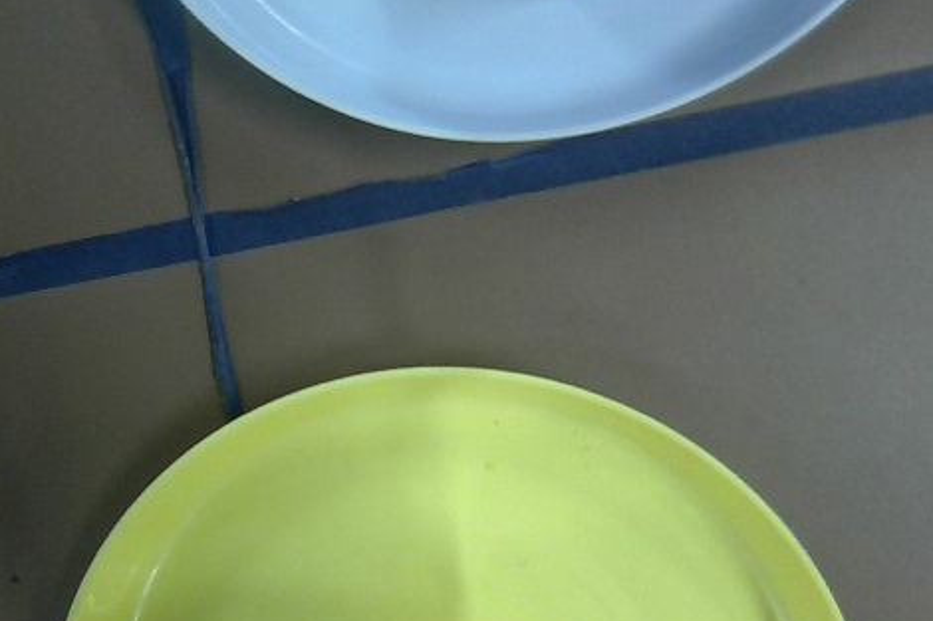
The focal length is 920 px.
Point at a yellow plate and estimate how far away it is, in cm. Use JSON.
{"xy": [429, 500], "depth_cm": 22.5}
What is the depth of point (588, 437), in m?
0.217
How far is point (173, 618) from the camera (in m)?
0.235
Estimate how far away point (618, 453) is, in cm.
21.7
